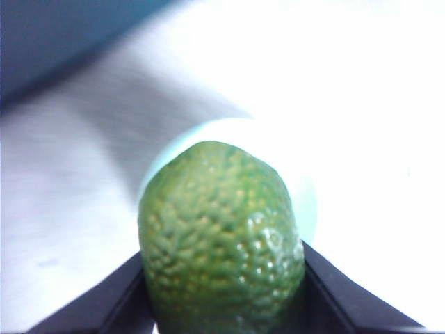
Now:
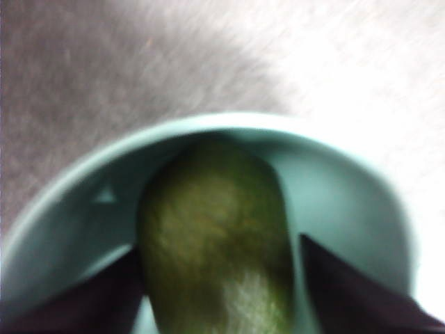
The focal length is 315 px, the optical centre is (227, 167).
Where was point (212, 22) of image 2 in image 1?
[230, 93]
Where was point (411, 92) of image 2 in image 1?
[333, 135]
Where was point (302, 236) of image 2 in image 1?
on the gripper
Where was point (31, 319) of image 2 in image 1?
on the gripper
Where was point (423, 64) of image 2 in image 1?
[339, 121]
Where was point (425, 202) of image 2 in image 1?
[348, 200]
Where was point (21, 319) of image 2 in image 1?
on the gripper
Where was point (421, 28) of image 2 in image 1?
[336, 103]
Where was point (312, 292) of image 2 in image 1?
on the gripper
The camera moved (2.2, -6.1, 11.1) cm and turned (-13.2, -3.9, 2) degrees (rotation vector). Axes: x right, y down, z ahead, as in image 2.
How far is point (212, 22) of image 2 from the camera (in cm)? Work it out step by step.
In image 1: (230, 93)
Lens distortion: small
Corrected for the turn = (230, 93) rotated by (13.2, 3.9, -2) degrees = (249, 10)
Shift in x = 249 - 212 = 37 px
Pixels from centre = 249 - 227 = 22 px
Depth = (focal length · move right - pixels from centre · move ahead) / shift = (315 · 2.2 - 22 · 11.1) / 37 = (693 - 244.2) / 37 = 448.8 / 37 = 12.1 cm
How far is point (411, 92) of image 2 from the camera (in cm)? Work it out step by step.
In image 1: (333, 135)
Lens distortion: small
Corrected for the turn = (333, 135) rotated by (13.2, 3.9, -2) degrees = (362, 52)
Shift in x = 362 - 411 = -49 px
Pixels from centre = 362 - 227 = 135 px
Depth = (focal length · move right - pixels from centre · move ahead) / shift = (315 · 2.2 - 135 · 11.1) / (-49) = (693 - 1498.5) / (-49) = -805.5 / (-49) = 16.4 cm
